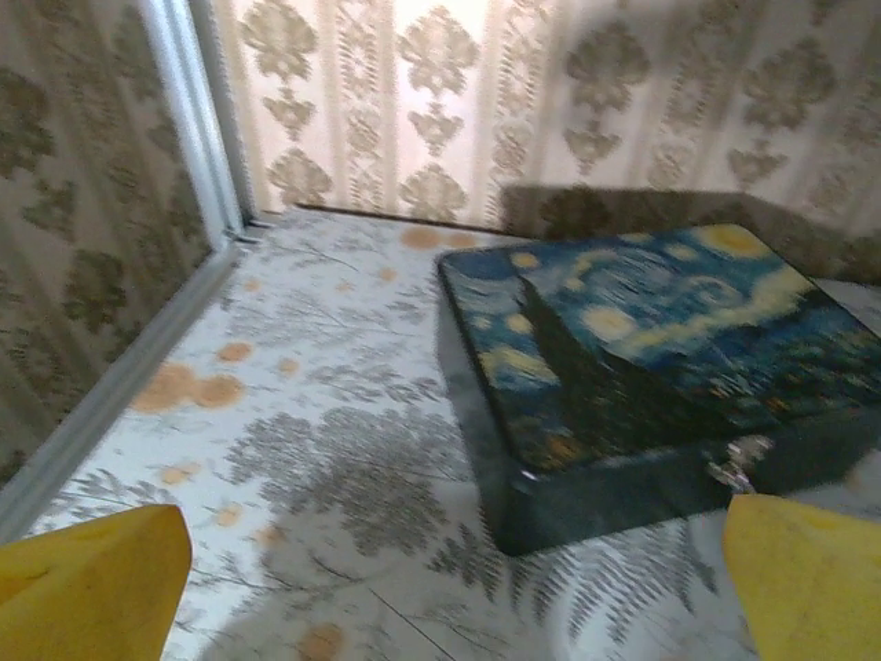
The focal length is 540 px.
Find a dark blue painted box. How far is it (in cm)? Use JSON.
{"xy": [610, 364], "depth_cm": 29.2}
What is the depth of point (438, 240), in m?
0.529
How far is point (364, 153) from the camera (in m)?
0.528
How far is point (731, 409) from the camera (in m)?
0.271
